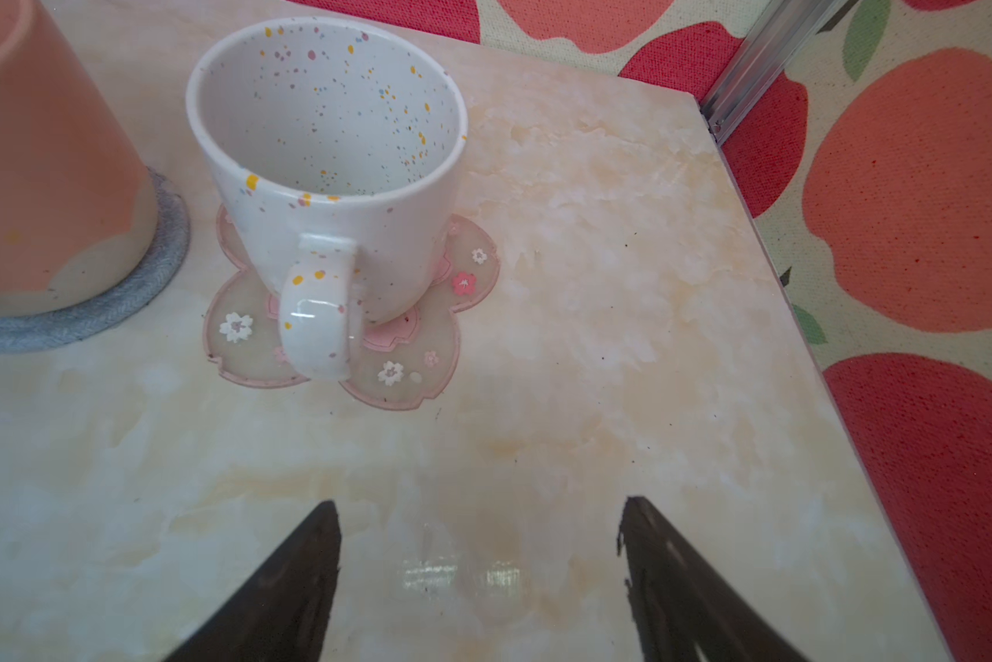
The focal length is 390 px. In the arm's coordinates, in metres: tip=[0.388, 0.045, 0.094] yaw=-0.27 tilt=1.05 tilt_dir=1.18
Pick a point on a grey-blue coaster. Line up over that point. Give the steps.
Grey-blue coaster: at (37, 332)
Where the gripper would land: (436, 539)
Error right in the image ≈ -0.171 m
Error up in the image ≈ 0.069 m
Image right, in the arm's axes = (cos(yaw), sin(yaw)) = (cos(-0.27), sin(-0.27)) = (0.964, -0.267)
Image up, in the arm's axes = (-sin(yaw), cos(yaw)) = (0.267, 0.964)
Move = error right × image right + error up × image up = -0.171 × (0.964, -0.267) + 0.069 × (0.267, 0.964) = (-0.146, 0.112) m
Goal = tip + move = (0.388, 0.045) + (-0.146, 0.112) = (0.242, 0.157) m
Length of the move = √((-0.146)² + 0.112²) = 0.184 m
Lined up before the move (within 0.02 m)? 0.184 ≥ 0.02, so no
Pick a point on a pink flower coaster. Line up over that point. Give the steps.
Pink flower coaster: at (412, 347)
Where the gripper would land: (436, 539)
Error right in the image ≈ -0.017 m
Error up in the image ≈ 0.079 m
Image right, in the arm's axes = (cos(yaw), sin(yaw)) = (cos(-0.27), sin(-0.27)) = (0.964, -0.267)
Image up, in the arm's axes = (-sin(yaw), cos(yaw)) = (0.267, 0.964)
Move = error right × image right + error up × image up = -0.017 × (0.964, -0.267) + 0.079 × (0.267, 0.964) = (0.005, 0.081) m
Goal = tip + move = (0.388, 0.045) + (0.005, 0.081) = (0.393, 0.126) m
Length of the move = √(0.005² + 0.081²) = 0.081 m
Lined up before the move (within 0.02 m)? 0.081 ≥ 0.02, so no
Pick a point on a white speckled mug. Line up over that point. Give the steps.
White speckled mug: at (327, 115)
Where the gripper would land: (436, 539)
Error right in the image ≈ -0.068 m
Error up in the image ≈ 0.155 m
Image right, in the arm's axes = (cos(yaw), sin(yaw)) = (cos(-0.27), sin(-0.27)) = (0.964, -0.267)
Image up, in the arm's axes = (-sin(yaw), cos(yaw)) = (0.267, 0.964)
Move = error right × image right + error up × image up = -0.068 × (0.964, -0.267) + 0.155 × (0.267, 0.964) = (-0.024, 0.168) m
Goal = tip + move = (0.388, 0.045) + (-0.024, 0.168) = (0.364, 0.213) m
Length of the move = √((-0.024)² + 0.168²) = 0.170 m
Lined up before the move (within 0.02 m)? 0.170 ≥ 0.02, so no
